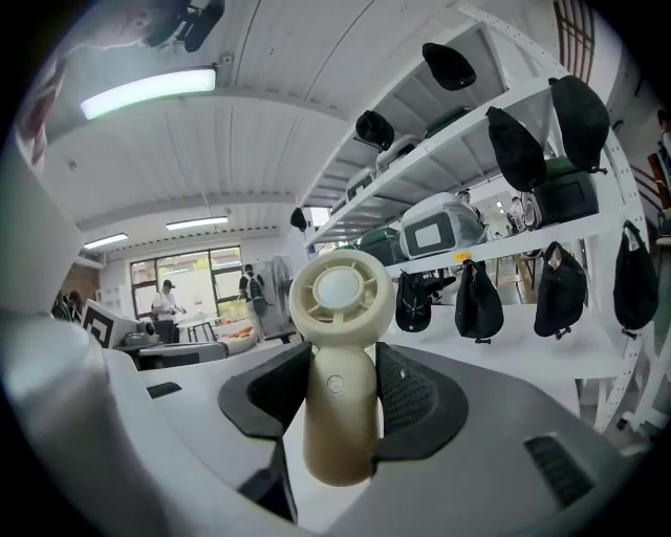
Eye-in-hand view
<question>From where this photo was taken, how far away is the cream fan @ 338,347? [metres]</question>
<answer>0.086</answer>
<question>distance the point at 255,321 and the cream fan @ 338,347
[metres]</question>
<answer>3.641</answer>
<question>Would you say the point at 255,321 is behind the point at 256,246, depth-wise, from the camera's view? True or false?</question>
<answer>false</answer>
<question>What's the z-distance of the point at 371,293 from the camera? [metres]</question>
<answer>0.100</answer>
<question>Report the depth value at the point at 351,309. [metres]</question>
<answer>0.095</answer>
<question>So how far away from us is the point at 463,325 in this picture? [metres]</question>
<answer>0.400</answer>
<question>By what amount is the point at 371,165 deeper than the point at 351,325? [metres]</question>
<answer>1.064</answer>
